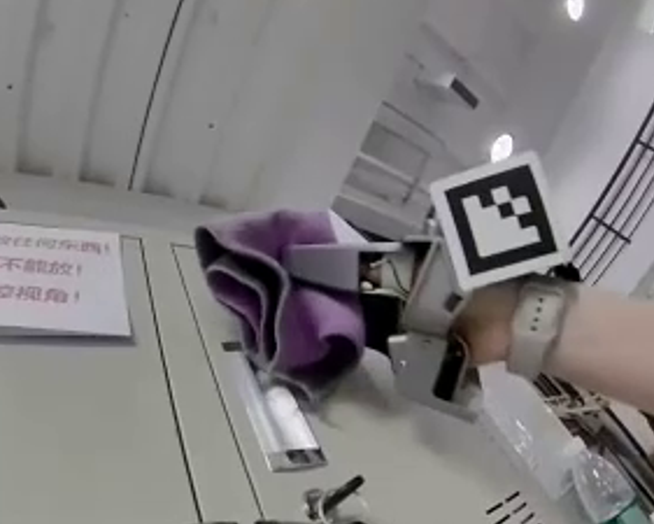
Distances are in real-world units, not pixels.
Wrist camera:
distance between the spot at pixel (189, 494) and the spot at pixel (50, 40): 55.9 inches
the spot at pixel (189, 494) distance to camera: 5.2 inches
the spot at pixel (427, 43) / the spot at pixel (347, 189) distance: 74.6 inches
